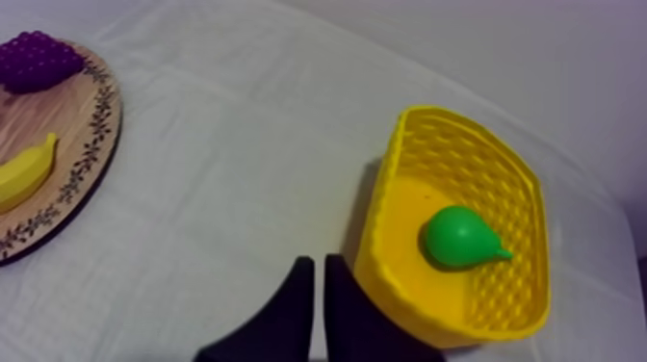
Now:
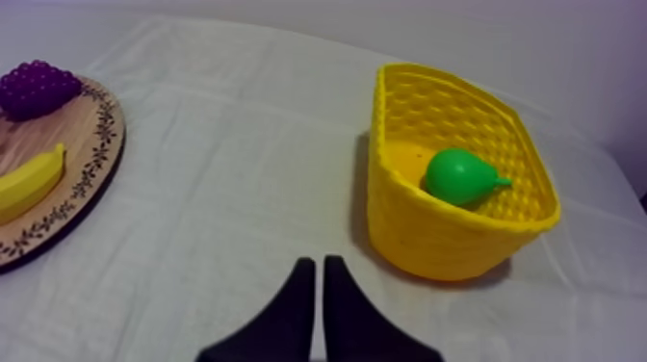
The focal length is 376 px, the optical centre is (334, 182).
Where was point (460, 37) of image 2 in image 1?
[503, 62]
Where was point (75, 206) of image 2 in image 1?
[60, 212]
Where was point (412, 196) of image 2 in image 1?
[394, 293]
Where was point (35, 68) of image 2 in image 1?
[35, 40]
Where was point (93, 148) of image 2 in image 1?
[85, 144]
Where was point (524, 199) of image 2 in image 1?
[518, 281]
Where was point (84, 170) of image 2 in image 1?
[73, 170]
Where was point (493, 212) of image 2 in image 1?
[485, 279]
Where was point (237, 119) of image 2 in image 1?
[241, 126]
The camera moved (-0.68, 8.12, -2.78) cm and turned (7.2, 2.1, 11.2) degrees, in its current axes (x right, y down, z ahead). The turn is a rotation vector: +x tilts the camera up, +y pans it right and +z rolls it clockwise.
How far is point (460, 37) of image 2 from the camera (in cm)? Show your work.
In image 1: (503, 62)
Lens distortion: too large to triangulate
Estimated depth ≈ 57.0 cm
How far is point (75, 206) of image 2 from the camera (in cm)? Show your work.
In image 1: (60, 212)
Lens distortion: too large to triangulate
Estimated depth ≈ 26.4 cm
